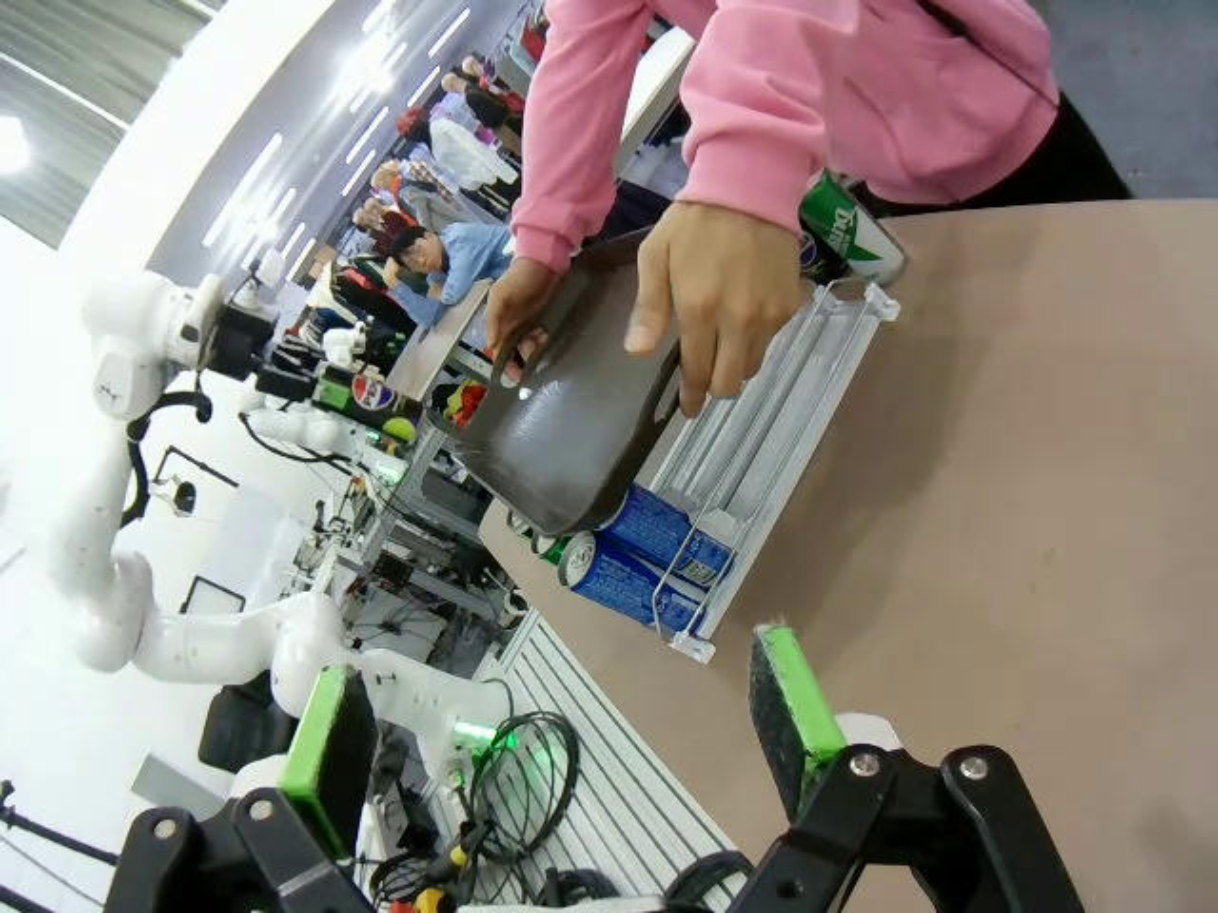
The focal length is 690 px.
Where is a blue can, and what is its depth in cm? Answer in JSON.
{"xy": [649, 527], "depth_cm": 56.9}
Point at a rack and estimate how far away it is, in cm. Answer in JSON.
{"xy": [733, 465], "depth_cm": 69.5}
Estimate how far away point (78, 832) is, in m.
2.56
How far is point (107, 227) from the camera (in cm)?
335.7
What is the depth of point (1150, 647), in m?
0.29
